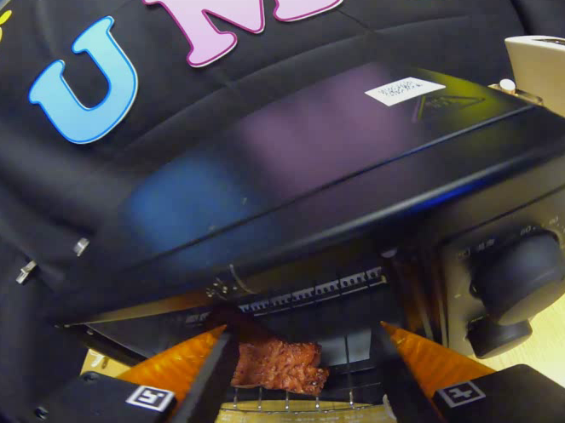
Between the spot at 527,257 and the spot at 247,98, the greater distance from the camera belongs to the spot at 247,98.
Of the spot at 494,57 and the spot at 286,277, the one farther from the camera is the spot at 494,57.
The depth of the spot at 345,54 is 18.7 inches.
